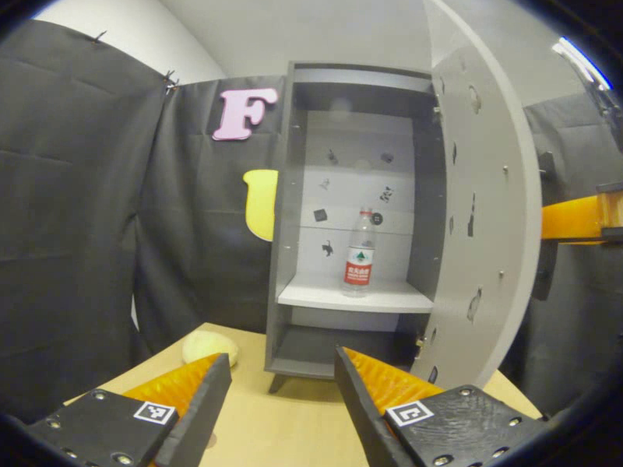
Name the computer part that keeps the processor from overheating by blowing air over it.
The cooling fan
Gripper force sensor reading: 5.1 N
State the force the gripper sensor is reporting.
The gripper force sensor reports 5.1 N.
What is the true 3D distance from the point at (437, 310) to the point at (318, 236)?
18.1 inches.
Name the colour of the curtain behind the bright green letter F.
The letter F is pink, not green, and the curtain behind it is black.
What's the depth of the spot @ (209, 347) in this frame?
24.0 inches.
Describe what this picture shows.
A gripper with orange-lined fingers faces an open grey cabinet with a bottle on its white shelf, standing on a light wooden surface in front of dark curtains.
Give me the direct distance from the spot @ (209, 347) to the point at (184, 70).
92.3 inches.
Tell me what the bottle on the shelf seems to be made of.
Clear plastic
